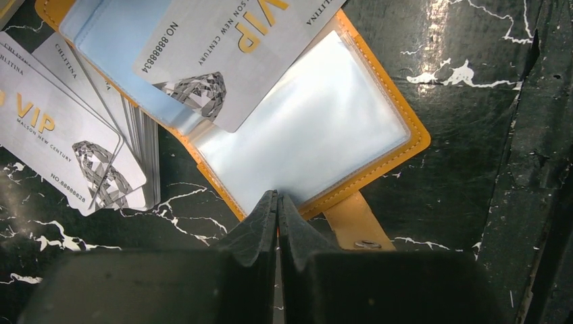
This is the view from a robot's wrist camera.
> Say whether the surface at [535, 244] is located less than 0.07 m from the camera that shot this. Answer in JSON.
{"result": false}
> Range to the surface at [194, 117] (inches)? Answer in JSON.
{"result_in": 5.8}
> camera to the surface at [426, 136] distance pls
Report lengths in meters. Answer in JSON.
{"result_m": 0.131}
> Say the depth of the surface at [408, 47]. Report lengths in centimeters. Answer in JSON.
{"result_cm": 12.6}
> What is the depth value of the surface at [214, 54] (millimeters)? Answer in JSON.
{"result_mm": 132}
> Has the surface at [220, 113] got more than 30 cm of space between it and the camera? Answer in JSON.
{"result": false}
